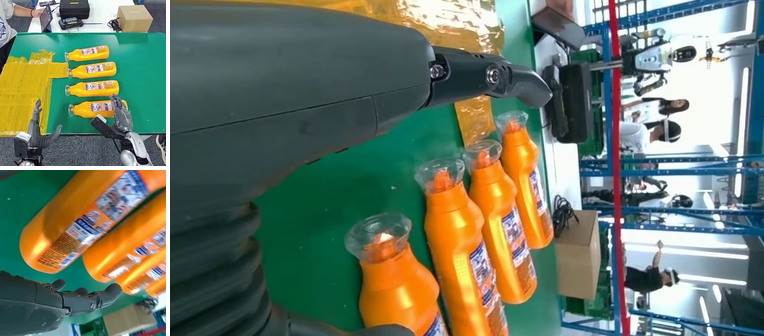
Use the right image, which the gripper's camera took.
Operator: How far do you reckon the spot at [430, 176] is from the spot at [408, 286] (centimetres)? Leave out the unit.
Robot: 14
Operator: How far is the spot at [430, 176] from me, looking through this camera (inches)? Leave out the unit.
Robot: 15
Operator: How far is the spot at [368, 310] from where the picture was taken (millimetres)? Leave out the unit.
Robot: 303
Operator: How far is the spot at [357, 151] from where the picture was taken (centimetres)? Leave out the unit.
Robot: 32
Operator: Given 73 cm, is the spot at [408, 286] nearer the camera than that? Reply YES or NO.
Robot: YES
